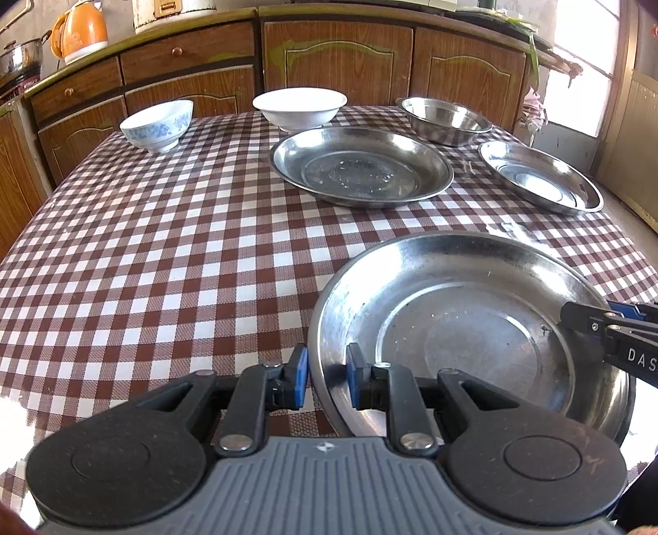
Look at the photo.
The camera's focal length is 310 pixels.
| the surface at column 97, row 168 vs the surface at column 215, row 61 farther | The surface at column 215, row 61 |
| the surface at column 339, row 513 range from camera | 0.04 metres |
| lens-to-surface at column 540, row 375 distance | 0.16 metres |
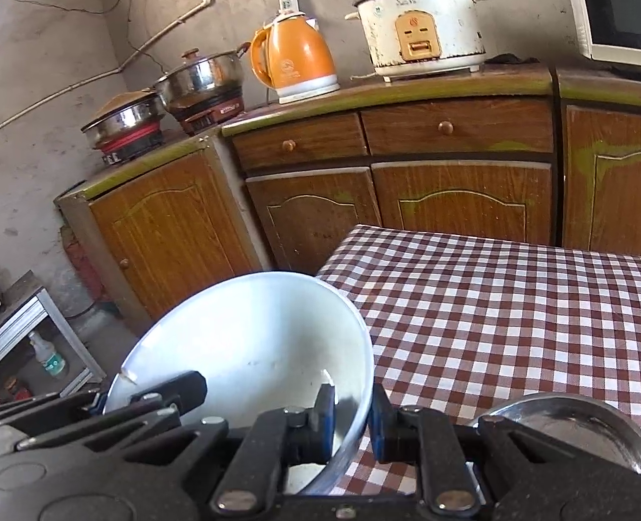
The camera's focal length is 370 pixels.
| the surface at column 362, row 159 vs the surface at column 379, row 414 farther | The surface at column 362, row 159 |
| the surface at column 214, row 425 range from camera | 0.09 metres |
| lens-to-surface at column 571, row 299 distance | 0.41 metres |
